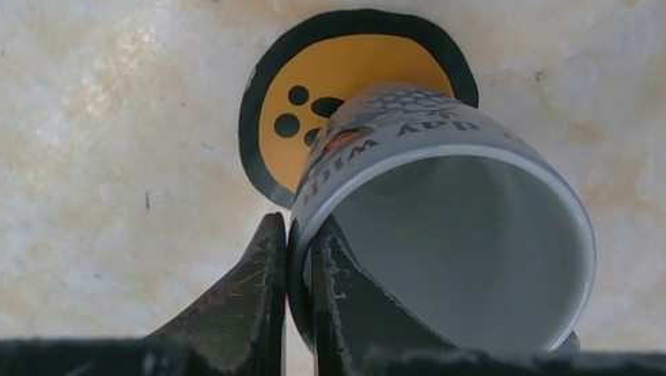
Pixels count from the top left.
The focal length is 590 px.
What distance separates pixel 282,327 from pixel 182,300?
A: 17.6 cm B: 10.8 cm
A
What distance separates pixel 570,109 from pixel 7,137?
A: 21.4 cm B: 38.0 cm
A
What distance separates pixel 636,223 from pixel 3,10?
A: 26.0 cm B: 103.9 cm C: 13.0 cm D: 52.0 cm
A
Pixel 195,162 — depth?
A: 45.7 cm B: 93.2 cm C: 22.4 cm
C
